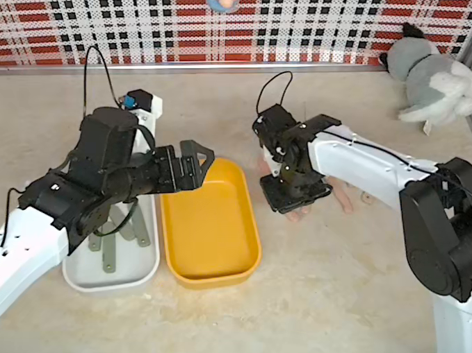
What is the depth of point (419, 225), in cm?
53.8
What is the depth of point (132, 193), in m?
0.661
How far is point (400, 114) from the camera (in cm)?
107.5
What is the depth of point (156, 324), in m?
0.856
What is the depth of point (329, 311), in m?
0.873
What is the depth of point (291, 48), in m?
1.273
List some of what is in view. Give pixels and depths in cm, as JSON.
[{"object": "grey white plush toy", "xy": [441, 89], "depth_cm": 104.1}]
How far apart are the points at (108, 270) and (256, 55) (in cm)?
64.6
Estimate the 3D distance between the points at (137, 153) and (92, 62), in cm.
62.6
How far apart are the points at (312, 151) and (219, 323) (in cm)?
35.9
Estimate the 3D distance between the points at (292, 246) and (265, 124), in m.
0.262
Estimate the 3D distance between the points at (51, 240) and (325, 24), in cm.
89.1
